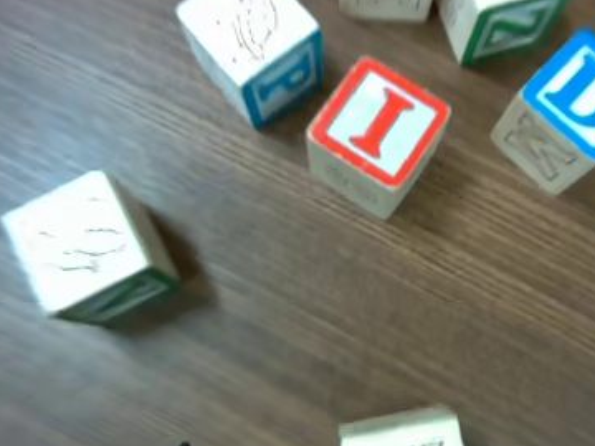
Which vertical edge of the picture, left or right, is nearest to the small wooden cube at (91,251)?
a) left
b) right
a
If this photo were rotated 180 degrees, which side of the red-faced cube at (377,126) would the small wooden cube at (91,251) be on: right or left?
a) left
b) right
b
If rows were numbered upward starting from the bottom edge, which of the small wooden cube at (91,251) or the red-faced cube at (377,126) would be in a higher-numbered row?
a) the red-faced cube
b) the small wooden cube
a
